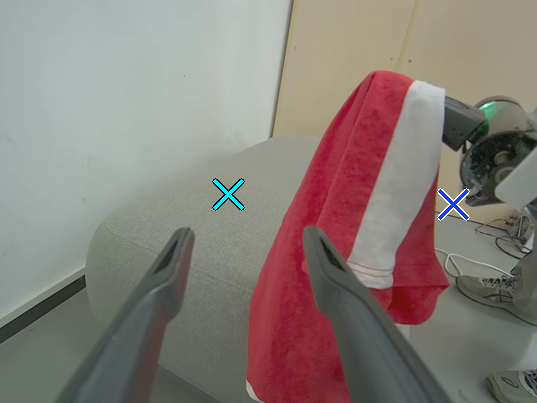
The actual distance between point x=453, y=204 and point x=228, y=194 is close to 153.1 centimetres.
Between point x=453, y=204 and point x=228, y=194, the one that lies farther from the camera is point x=453, y=204.
